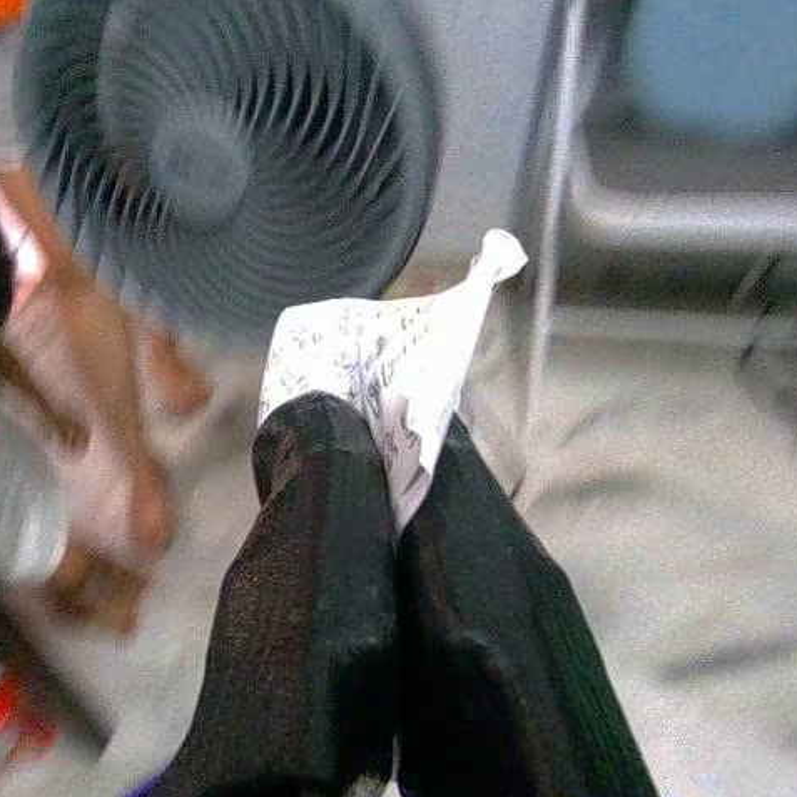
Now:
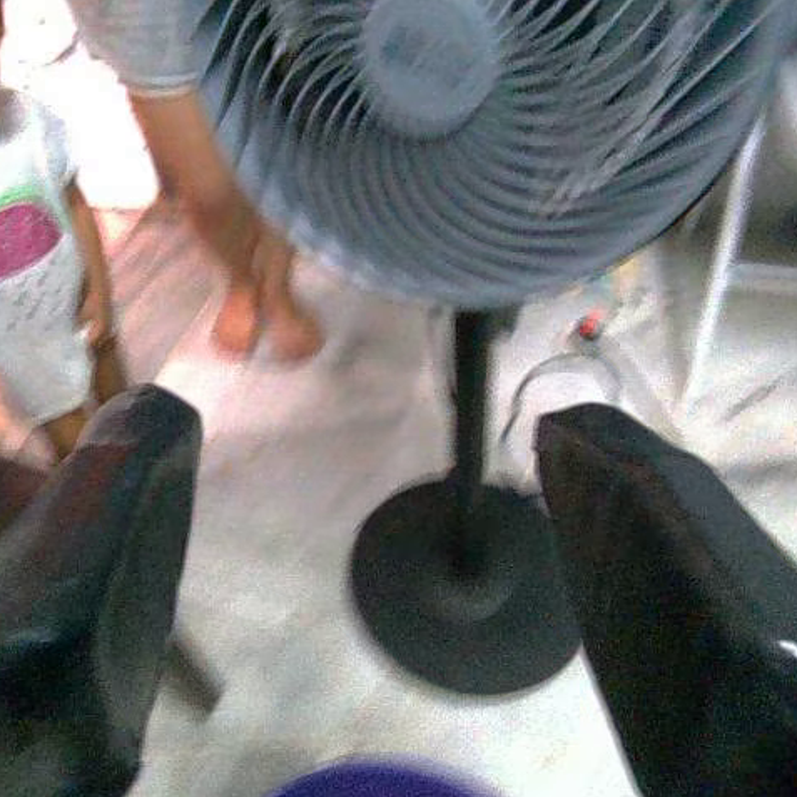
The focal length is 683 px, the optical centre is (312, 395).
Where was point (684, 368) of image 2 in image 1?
[525, 402]
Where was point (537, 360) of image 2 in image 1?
hidden
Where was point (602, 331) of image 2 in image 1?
hidden
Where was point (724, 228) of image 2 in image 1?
[541, 282]
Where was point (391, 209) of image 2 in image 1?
[194, 280]
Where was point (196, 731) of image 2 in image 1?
[88, 770]
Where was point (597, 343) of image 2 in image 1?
hidden
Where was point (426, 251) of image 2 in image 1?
[224, 311]
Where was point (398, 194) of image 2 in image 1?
[197, 269]
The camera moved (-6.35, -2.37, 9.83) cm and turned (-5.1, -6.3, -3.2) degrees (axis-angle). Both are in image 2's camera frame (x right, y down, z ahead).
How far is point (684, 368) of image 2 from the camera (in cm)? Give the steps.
In image 1: (525, 402)
Lens distortion: small
With the camera's turn undone = (525, 402) rotated by (5.1, 6.3, 3.2) degrees = (612, 355)
Parallax in x = 612 − 684 = -72 px
Pixels from centre = 612 − 312 = 300 px
Depth = (focal length × move right − pixels from centre × move ahead) ÷ parallax = (683 × (-6.35) − 300 × 9.83) ÷ (-72) = (-4337.05 − 2949) ÷ (-72) = -7286.05 ÷ (-72) = 101.2 cm
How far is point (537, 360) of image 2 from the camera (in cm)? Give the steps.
In image 1: hidden, so can't triangulate
Depth ≈ 105.5 cm
